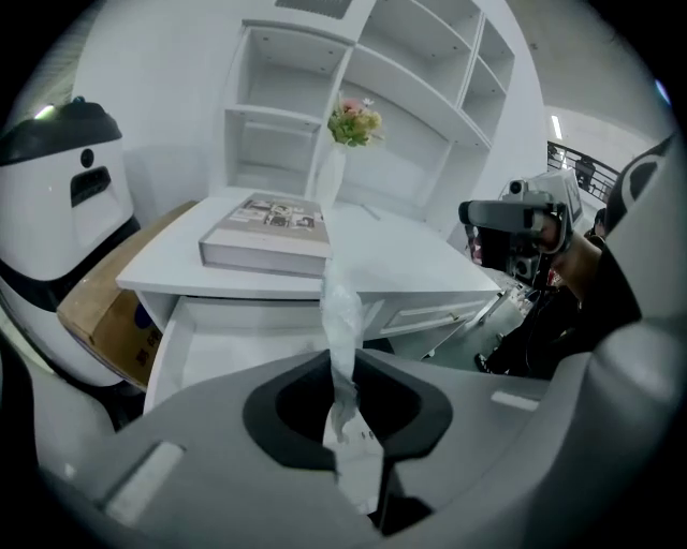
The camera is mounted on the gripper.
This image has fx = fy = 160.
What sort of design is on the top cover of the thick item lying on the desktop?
It has a printed panel of dark and light pictures on a pale cover.
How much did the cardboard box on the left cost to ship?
Can't tell from the photo.
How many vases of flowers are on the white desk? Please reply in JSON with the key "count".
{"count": 1}
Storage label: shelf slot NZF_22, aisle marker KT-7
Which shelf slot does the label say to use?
NZF_22
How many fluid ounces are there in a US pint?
16 fluid ounces
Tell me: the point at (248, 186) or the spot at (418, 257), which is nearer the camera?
the spot at (418, 257)
